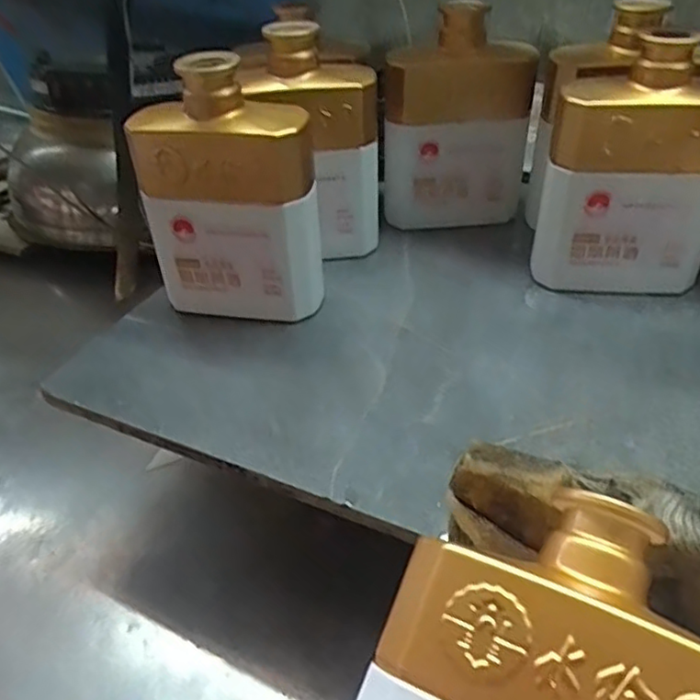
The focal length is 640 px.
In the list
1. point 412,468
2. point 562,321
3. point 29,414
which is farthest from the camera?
point 29,414

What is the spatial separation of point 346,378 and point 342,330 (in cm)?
5.1

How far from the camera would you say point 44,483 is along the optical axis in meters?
0.494

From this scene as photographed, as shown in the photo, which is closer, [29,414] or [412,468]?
[412,468]

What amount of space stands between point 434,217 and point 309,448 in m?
0.256

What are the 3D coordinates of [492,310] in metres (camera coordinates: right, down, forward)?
(0.100, -0.028, 0.444)

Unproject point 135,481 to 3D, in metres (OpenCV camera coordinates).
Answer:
(-0.167, 0.102, 0.493)

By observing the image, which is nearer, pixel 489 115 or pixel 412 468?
pixel 412 468

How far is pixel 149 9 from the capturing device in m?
0.685

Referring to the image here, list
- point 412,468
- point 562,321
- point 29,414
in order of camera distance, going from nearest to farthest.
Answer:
point 412,468 → point 562,321 → point 29,414

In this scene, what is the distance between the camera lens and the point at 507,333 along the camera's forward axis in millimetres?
425

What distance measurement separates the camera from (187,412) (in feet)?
1.247

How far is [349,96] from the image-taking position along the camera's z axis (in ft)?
1.402

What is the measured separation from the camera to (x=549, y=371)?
396mm

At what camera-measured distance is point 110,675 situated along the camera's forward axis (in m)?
0.387

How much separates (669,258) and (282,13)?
12.76 inches

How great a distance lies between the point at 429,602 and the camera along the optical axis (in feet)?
0.669

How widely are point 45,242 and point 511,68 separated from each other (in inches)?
19.53

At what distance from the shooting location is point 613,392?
38.2cm

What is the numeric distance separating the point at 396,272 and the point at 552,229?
0.387ft

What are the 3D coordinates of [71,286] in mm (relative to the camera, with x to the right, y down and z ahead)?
(-309, -71, 704)

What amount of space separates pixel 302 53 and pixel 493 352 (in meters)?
0.232

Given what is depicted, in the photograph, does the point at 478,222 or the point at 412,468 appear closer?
the point at 412,468
